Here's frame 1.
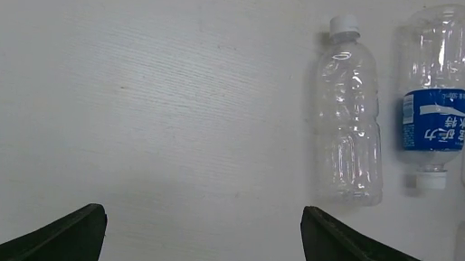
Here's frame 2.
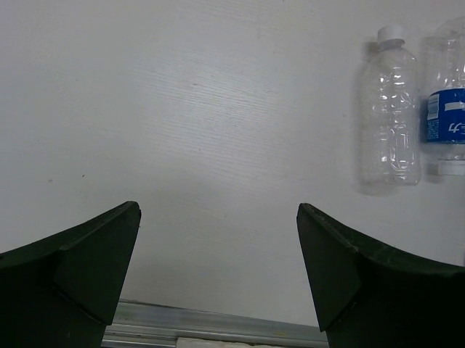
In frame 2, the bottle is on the right.
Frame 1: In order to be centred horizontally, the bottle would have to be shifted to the left.
